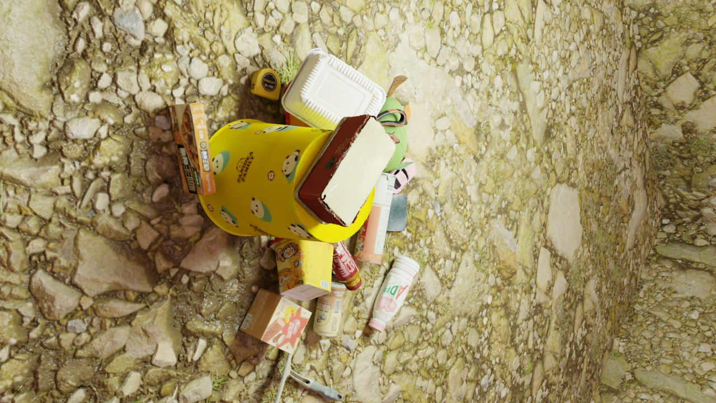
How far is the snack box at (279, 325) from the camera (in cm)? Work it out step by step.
Endpoints: (250, 307), (302, 333)
Physical size ~ 11.7 cm
Size in pixels = sqrt((302 - 250)**2 + (333 - 307)**2) = 58 px
Focal length ~ 510 px
Depth = focal length * physical size / size in pixels = 510 * 11.7 / 58 = 102.9 cm
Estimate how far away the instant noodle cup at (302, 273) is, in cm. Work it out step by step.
Endpoints: (302, 240), (302, 301)
Physical size ~ 12.3 cm
Size in pixels = 301 - 240 = 61 px
Depth = focal length * physical size / size in pixels = 510 * 12.3 / 61 = 102.8 cm
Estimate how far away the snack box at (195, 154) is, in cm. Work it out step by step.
Endpoints: (185, 103), (199, 195)
Physical size ~ 15.8 cm
Size in pixels = sqrt((199 - 185)**2 + (195 - 103)**2) = 93 px
Depth = focal length * physical size / size in pixels = 510 * 15.8 / 93 = 86.6 cm
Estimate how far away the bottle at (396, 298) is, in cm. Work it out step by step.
Endpoints: (409, 257), (376, 330)
Physical size ~ 20.3 cm
Size in pixels = sqrt((409 - 376)**2 + (330 - 257)**2) = 80 px
Depth = focal length * physical size / size in pixels = 510 * 20.3 / 80 = 129.4 cm
